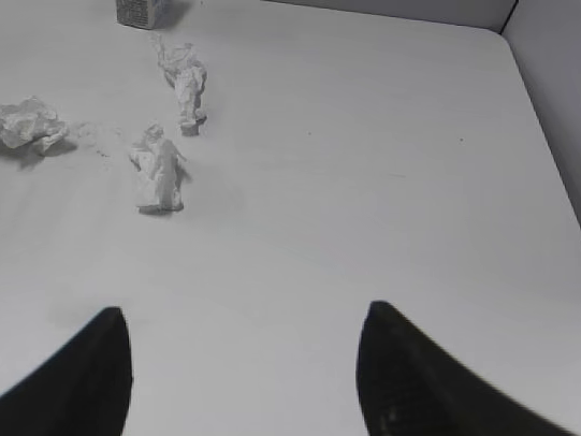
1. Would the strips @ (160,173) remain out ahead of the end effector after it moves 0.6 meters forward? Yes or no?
no
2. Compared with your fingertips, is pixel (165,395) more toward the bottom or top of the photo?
bottom
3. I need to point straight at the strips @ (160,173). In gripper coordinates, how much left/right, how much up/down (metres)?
0.062 meters to the left, 0.048 meters down
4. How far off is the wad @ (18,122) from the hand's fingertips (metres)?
0.374 meters
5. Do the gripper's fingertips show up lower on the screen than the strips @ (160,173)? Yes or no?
yes
